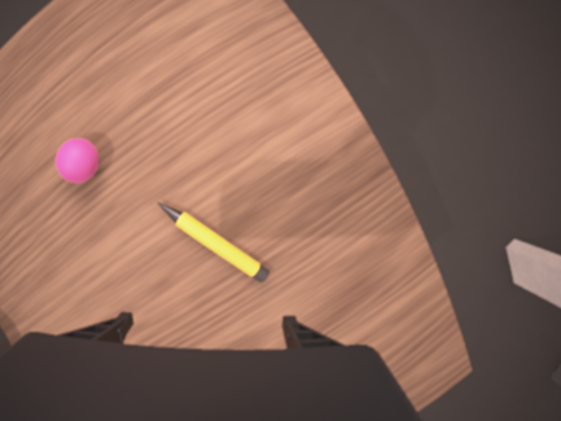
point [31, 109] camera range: 21.9 centimetres
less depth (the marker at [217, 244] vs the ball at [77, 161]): the ball
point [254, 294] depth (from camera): 27.7 centimetres
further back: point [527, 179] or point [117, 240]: point [527, 179]
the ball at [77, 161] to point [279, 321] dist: 22.0 centimetres
